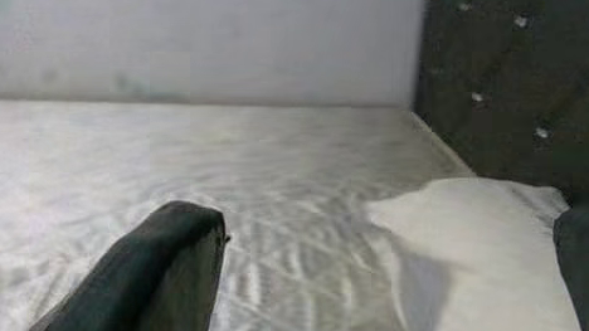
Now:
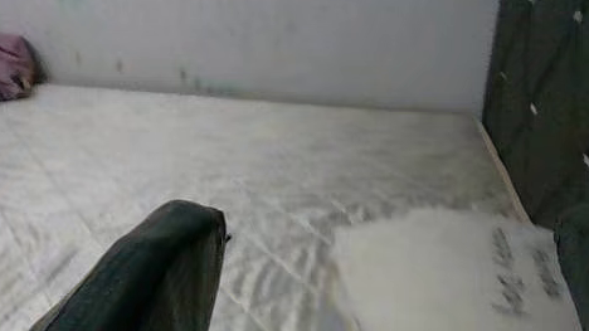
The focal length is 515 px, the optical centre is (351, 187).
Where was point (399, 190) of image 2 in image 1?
[376, 174]
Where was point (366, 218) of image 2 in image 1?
[361, 199]
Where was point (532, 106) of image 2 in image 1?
[476, 95]
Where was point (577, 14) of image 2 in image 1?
[518, 20]
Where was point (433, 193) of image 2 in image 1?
[404, 174]
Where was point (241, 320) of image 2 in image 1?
[303, 290]
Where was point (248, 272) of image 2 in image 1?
[287, 253]
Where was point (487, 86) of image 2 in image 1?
[417, 81]
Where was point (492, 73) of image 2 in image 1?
[421, 70]
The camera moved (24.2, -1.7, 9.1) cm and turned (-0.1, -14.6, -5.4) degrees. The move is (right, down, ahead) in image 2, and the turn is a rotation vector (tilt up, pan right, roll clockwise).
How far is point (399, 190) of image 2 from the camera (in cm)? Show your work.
Match in image 1: (376, 174)
Lens distortion: small
With the camera's turn undone = (376, 174) rotated by (0.1, 14.6, 5.4) degrees = (513, 181)
Shift in x = 513 − 399 = 114 px
Pixels from centre = 513 − 351 = 162 px
Depth = (focal length × move right − pixels from centre × move ahead) ÷ shift = (515 × 24.2 − 162 × 9.1) ÷ 114 = (12463 − 1474.2) ÷ 114 = 10988.8 ÷ 114 = 96.4 cm
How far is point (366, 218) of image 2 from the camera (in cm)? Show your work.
Match in image 1: (361, 199)
Lens distortion: small
With the camera's turn undone = (361, 199) rotated by (0.1, 14.6, 5.4) degrees = (494, 206)
Shift in x = 494 − 366 = 128 px
Pixels from centre = 494 − 351 = 143 px
Depth = (focal length × move right − pixels from centre × move ahead) ÷ shift = (515 × 24.2 − 143 × 9.1) ÷ 128 = (12463 − 1301.3) ÷ 128 = 11161.7 ÷ 128 = 87.2 cm
